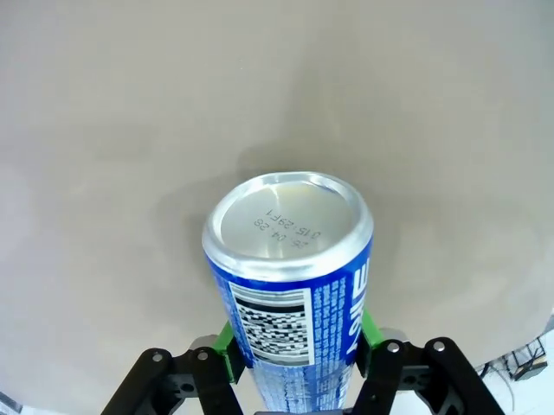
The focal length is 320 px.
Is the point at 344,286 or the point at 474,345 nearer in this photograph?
the point at 344,286

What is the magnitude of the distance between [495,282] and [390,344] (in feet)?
0.44

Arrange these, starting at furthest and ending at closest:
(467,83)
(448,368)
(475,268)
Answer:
(475,268) > (467,83) > (448,368)

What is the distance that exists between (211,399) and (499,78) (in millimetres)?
168

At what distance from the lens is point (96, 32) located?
0.10 metres

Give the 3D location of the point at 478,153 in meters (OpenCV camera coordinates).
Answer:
(0.100, -0.031, 0.128)

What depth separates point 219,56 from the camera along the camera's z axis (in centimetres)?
11.1

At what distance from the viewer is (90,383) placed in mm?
207

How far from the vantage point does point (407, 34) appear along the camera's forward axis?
0.10m

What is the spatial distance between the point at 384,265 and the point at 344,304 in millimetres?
100

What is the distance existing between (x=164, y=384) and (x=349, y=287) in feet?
0.22

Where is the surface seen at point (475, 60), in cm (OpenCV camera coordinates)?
(8.8, -6.7, 10.4)

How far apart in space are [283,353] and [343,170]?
0.09 m

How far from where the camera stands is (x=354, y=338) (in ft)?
0.33

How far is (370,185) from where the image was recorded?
145mm

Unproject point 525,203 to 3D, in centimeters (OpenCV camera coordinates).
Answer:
(14.4, -0.8, 13.8)

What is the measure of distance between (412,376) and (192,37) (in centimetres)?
14.4

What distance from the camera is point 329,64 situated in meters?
0.12

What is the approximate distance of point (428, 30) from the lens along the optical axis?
0.10m

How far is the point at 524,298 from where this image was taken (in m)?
0.18

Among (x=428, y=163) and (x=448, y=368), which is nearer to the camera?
(x=448, y=368)

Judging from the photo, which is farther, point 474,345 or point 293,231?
point 474,345

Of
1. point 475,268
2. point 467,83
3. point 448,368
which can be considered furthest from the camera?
point 475,268
